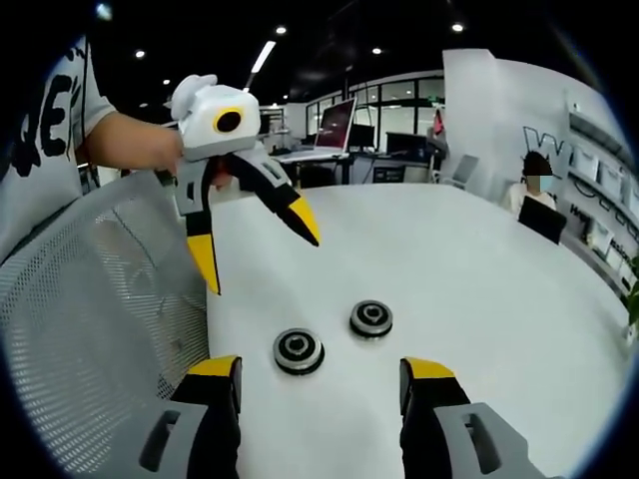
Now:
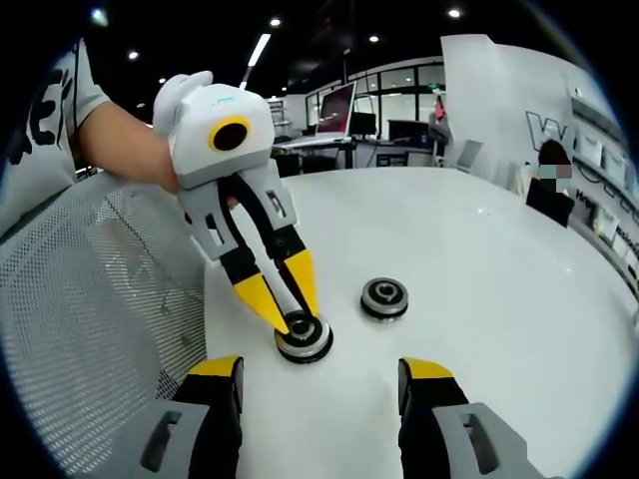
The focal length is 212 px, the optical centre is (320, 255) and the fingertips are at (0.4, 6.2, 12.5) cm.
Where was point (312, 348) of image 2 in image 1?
[306, 362]
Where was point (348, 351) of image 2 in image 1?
[339, 365]
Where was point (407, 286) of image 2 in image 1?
[392, 308]
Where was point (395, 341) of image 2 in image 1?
[381, 357]
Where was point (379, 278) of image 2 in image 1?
[367, 301]
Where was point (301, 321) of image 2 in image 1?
[296, 338]
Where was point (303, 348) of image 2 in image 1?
[297, 362]
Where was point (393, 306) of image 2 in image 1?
[379, 327]
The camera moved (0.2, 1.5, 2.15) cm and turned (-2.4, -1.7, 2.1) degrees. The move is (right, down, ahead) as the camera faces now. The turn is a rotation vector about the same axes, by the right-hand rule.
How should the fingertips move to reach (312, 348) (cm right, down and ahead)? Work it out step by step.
Same point in image 1: (306, 362)
Lens distortion: small
With the camera's turn undone = (306, 362) rotated by (2.4, 1.7, -2.1) degrees = (316, 351)
Shift in x = 316 - 312 = 4 px, too small to triangulate
Estimated depth ≈ 13.7 cm
Right of the camera ≈ -0.6 cm
Down from the camera ≈ 6.5 cm
Offset = (right, down, depth) - fingertips = (-0.6, 6.5, 13.7) - (0.4, 6.2, 12.5) = (-1.0, 0.3, 1.2) cm
Between the fingers? maybe
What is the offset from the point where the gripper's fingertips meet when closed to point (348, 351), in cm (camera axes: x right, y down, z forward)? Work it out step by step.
Same point in image 1: (339, 365)
Lens distortion: small
With the camera's turn undone = (339, 365) rotated by (2.4, 1.7, -2.1) degrees = (349, 353)
Shift in y = 353 - 351 = 2 px, too small to triangulate
Estimated depth ≈ 15.2 cm
Right of the camera ≈ 2.2 cm
Down from the camera ≈ 7.5 cm
Offset = (right, down, depth) - fingertips = (2.2, 7.5, 15.2) - (0.4, 6.2, 12.5) = (1.8, 1.3, 2.7) cm
Between the fingers? no
